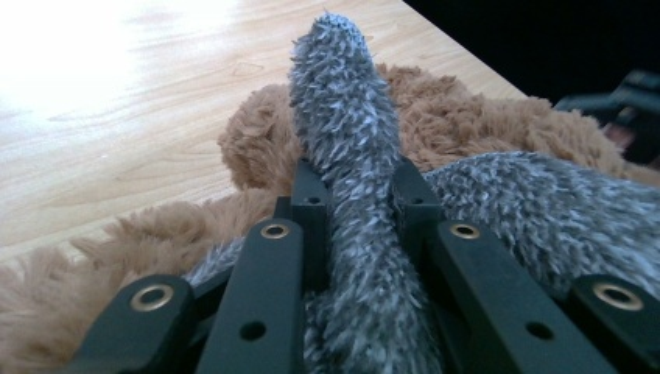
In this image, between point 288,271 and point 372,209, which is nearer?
point 288,271

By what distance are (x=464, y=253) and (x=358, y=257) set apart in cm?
2.4

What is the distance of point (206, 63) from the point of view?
0.270m

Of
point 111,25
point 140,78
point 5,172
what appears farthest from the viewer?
point 111,25

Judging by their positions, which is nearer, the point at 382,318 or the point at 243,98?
the point at 382,318

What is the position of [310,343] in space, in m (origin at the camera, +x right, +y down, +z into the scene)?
(-0.004, 0.033, 0.072)

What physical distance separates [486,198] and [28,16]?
0.314 m

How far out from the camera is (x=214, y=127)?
9.20 inches

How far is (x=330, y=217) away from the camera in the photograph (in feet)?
0.292

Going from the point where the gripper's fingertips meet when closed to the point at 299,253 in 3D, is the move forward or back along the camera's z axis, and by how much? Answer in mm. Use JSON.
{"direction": "back", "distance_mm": 38}

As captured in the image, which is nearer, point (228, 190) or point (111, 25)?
point (228, 190)

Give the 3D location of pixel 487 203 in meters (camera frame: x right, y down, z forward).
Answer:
(0.045, 0.005, 0.097)

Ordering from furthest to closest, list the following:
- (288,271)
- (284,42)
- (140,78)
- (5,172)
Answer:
(284,42) > (140,78) > (5,172) > (288,271)

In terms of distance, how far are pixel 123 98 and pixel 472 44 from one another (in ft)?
1.667

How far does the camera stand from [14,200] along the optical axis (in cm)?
16.2

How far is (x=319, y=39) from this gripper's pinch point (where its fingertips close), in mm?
44

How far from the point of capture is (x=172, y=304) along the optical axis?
58 millimetres

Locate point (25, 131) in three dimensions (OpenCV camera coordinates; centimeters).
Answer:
(-16.7, -3.1, 18.4)

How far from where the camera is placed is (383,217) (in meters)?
0.087

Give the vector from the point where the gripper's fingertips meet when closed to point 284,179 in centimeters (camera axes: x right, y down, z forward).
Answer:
(-2.3, 0.2, 2.4)

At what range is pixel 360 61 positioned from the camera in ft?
0.356

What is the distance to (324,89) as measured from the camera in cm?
10.4

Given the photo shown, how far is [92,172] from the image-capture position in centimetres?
18.4

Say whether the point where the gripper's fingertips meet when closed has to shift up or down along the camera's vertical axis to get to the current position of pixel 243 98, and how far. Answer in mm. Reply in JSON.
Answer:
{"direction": "up", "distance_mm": 63}

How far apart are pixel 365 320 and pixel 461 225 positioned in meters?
0.031

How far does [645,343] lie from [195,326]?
7.3cm

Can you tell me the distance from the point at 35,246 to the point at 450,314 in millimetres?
181
